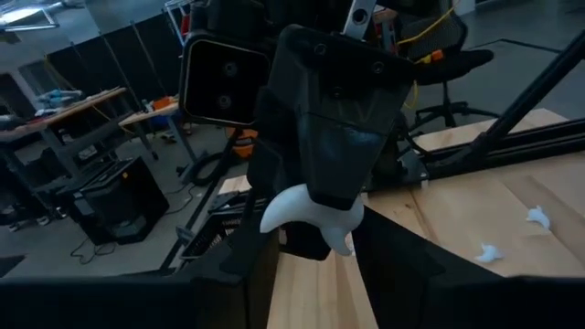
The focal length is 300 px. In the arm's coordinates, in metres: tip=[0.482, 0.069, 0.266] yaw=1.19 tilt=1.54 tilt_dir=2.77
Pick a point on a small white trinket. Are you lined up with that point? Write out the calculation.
Small white trinket: pixel (311, 217)
Going straight down, the gripper lands at: (321, 218)
Gap right in the image ~ 0.000 m
Gap up in the image ~ -0.021 m
Image right, in the arm's axes = (cos(yaw), sin(yaw)) = (cos(1.19), sin(1.19)) = (0.372, 0.928)
Image up, in the arm's axes = (-sin(yaw), cos(yaw)) = (-0.928, 0.372)
Move = gap right * image right + gap up * image up = 0.000 * (0.372, 0.928) + (-0.021) * (-0.928, 0.372) = (0.019, -0.008) m
New position = tip + move = (0.482, 0.069) + (0.019, -0.008) = (0.501, 0.061) m
Distance to move = sqrt(0.019**2 + (-0.008)**2) = 0.021 m
Lined up (within 0.02 m)? 0.021 >= 0.02, so no
